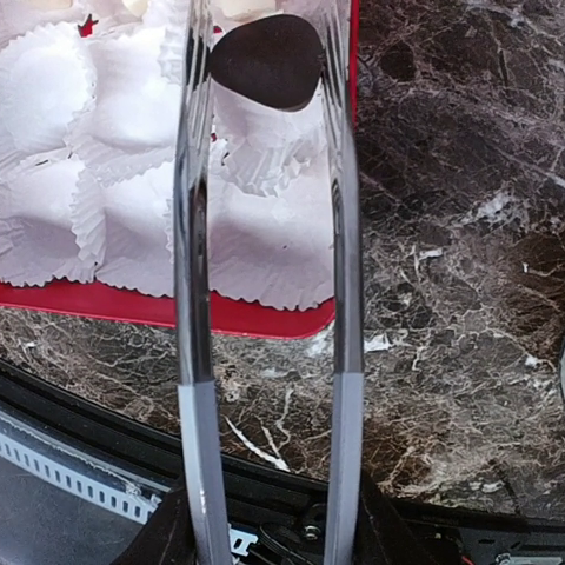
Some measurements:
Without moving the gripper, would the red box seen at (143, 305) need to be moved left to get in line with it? No.
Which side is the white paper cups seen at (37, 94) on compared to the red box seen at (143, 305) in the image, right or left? Left.
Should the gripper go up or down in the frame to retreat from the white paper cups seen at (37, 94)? Down.
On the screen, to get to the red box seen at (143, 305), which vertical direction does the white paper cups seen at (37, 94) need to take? Down.
